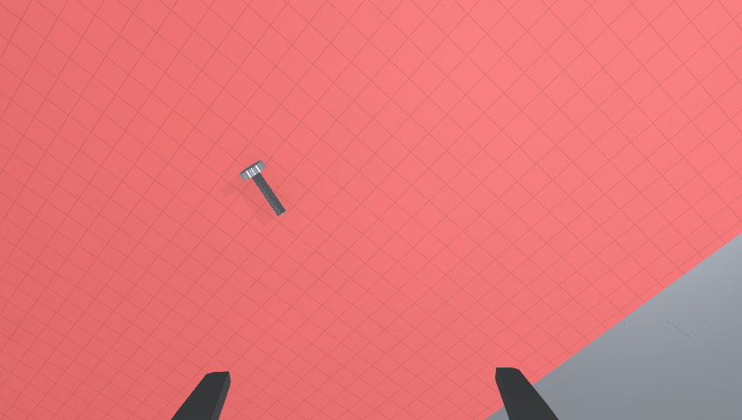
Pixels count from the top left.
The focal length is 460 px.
- Before approaching the bolt located at x=262, y=185, how far must I move horizontally and vertically to be lined up? (Unit: cm)
- Left by 5cm, up by 1cm.
- left/right distance from the fingertips to point x=19, y=102
(Unit: cm)
- Left by 16cm.
- Along the tool's pointing axis, how far past the tip is the bolt located at x=262, y=185? (Unit: cm)
- 11cm.
- Point x=333, y=283 left of the gripper?
- Yes.
- how far up or down should you move the gripper, in its own frame, to line up on point x=19, y=102? (Unit: cm)
- Up by 4cm.
- How far do I need to slide sideways to line up with point x=508, y=366? (Unit: cm)
- Right by 8cm.
- Forward distance along the tool axis, fingertips to point x=19, y=102? (Unit: cm)
- 13cm.
